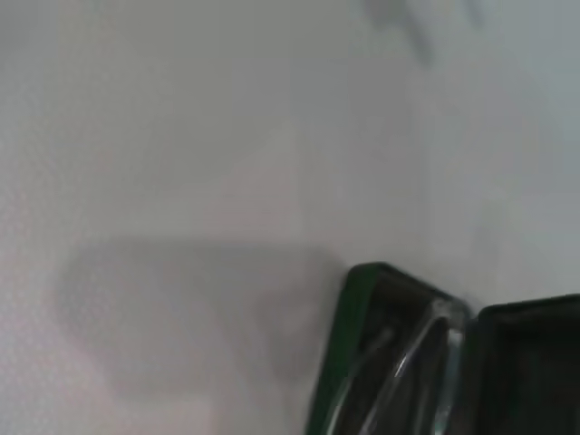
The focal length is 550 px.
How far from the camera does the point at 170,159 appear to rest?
0.201 m

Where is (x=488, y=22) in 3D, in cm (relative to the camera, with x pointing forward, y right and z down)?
(33.0, 11.5, -11.7)

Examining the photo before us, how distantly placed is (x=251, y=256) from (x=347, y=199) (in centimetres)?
5.7

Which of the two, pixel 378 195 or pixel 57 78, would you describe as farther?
pixel 378 195

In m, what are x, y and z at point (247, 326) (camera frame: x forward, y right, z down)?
(0.211, -0.019, 0.041)

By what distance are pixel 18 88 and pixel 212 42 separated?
0.075 meters

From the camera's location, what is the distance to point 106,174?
7.34 inches

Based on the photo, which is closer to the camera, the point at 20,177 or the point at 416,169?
the point at 20,177

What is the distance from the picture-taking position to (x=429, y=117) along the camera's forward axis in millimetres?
289

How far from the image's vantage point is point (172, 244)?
0.647 ft

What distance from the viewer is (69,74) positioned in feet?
0.600

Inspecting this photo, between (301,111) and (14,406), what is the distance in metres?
0.153

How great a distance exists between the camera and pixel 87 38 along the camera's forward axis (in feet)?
0.615

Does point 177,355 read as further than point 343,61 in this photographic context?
No

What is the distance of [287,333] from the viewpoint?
0.219m

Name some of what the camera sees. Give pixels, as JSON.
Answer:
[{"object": "case", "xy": [358, 309]}]

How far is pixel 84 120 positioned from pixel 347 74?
12.5 cm

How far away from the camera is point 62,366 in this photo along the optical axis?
6.65 inches
